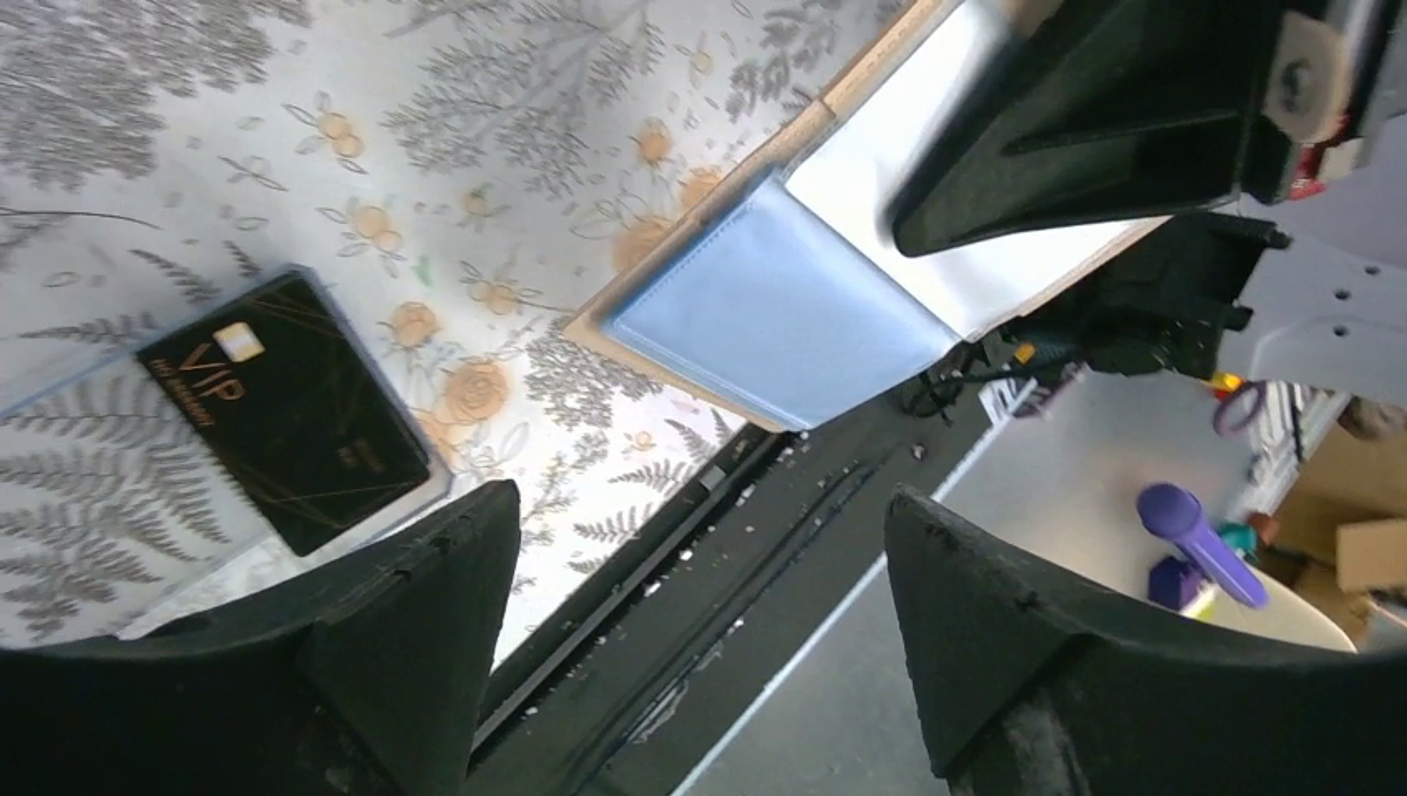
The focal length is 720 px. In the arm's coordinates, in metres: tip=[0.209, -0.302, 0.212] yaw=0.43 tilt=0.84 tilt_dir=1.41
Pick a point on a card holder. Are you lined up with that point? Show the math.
Card holder: pixel (769, 314)
Where the gripper would land if lowered straight down: (461, 370)
Offset right in the image ≈ 0.051 m
Offset up in the image ≈ 0.033 m
Image right, in the arm's axes = (cos(yaw), sin(yaw)) = (cos(0.43), sin(0.43)) = (0.909, 0.417)
Image up, in the arm's axes = (-sin(yaw), cos(yaw)) = (-0.417, 0.909)
Move = offset right × image right + offset up × image up = 0.051 × (0.909, 0.417) + 0.033 × (-0.417, 0.909) = (0.033, 0.051) m
Target = tip + move = (0.209, -0.302) + (0.033, 0.051) = (0.242, -0.251) m
Length of the move = √(0.033² + 0.051²) = 0.061 m
Lined up (within 0.02 m)? 0.061 ≥ 0.02, so no
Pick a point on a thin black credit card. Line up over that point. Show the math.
Thin black credit card: pixel (271, 385)
Where the gripper would land if lowered straight down: (461, 370)
Offset right in the image ≈ -0.074 m
Offset up in the image ≈ 0.007 m (measured parallel to the ground, though from here the point appears below the landing spot)
Image right, in the arm's axes = (cos(yaw), sin(yaw)) = (cos(0.43), sin(0.43)) = (0.909, 0.417)
Image up, in the arm's axes = (-sin(yaw), cos(yaw)) = (-0.417, 0.909)
Move = offset right × image right + offset up × image up = -0.074 × (0.909, 0.417) + 0.007 × (-0.417, 0.909) = (-0.070, -0.024) m
Target = tip + move = (0.209, -0.302) + (-0.070, -0.024) = (0.139, -0.326) m
Length of the move = √((-0.070)² + (-0.024)²) = 0.074 m
Already lined up (within 0.02 m)? 0.074 ≥ 0.02, so no
